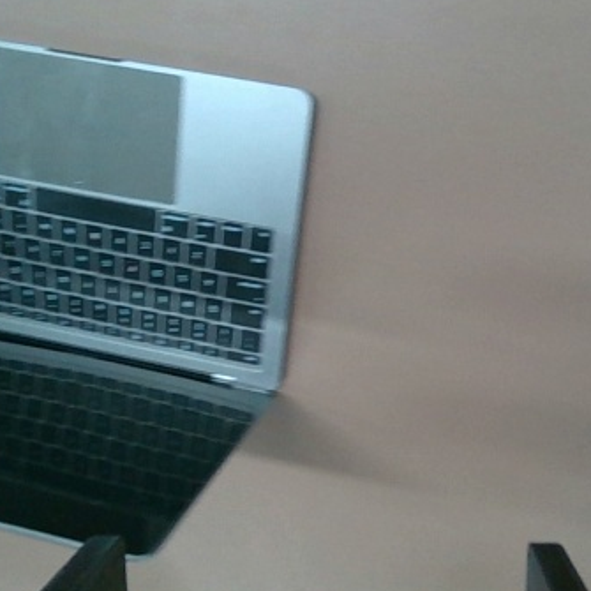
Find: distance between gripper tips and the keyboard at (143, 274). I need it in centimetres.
36.1 cm
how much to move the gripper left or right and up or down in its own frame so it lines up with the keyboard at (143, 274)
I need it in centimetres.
left by 15.0 cm, up by 4.6 cm
